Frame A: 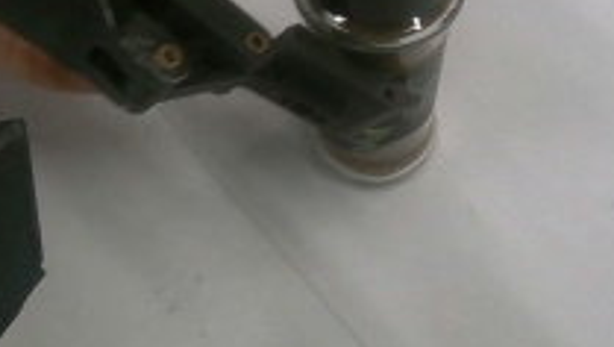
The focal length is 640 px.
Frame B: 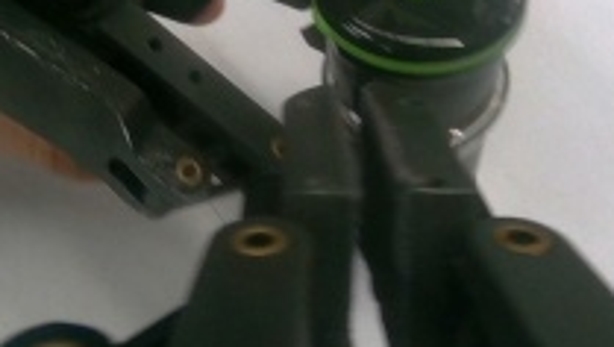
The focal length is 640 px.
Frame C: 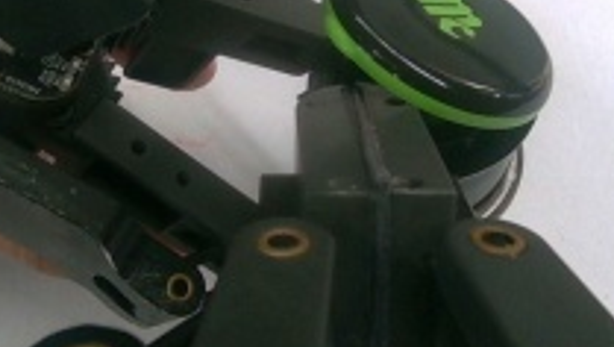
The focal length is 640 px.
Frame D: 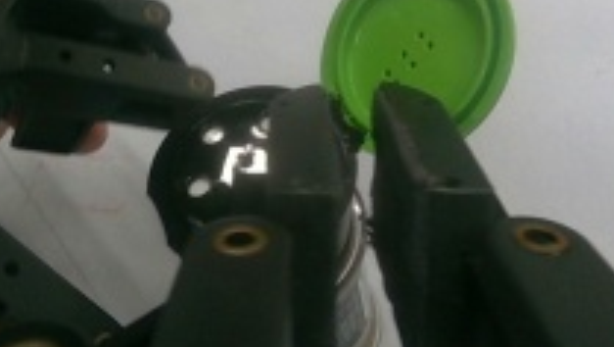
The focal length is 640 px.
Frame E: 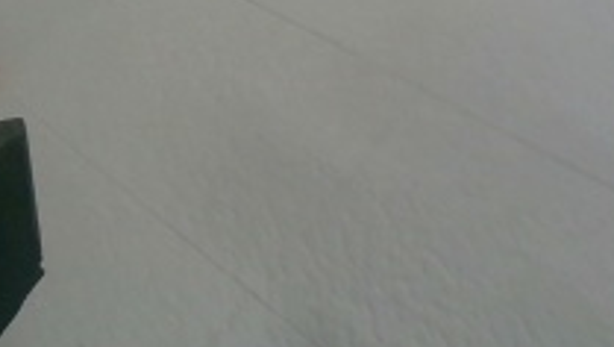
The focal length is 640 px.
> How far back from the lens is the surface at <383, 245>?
20.5 cm.
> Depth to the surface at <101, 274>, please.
21.4 cm.
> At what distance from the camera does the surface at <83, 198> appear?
22.9 cm.
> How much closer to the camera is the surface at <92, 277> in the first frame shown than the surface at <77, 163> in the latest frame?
3.3 cm.
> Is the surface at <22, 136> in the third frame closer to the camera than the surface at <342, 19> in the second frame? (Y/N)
Y.
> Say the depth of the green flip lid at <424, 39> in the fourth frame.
11.9 cm.
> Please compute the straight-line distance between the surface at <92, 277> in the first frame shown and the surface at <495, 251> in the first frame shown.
12.5 cm.
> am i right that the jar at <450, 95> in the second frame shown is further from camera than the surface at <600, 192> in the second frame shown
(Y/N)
N.
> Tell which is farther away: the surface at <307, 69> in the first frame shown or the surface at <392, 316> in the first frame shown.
The surface at <392, 316> in the first frame shown.
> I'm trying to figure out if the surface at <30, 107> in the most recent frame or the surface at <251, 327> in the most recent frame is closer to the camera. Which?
The surface at <251, 327> in the most recent frame.
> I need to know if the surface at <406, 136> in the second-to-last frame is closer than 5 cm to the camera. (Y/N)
N.
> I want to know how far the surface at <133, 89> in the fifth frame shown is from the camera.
24.9 cm.
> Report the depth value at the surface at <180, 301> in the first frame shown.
19.8 cm.
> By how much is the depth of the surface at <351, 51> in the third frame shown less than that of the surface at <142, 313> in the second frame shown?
7.4 cm.
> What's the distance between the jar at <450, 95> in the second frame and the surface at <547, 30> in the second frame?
16.1 cm.
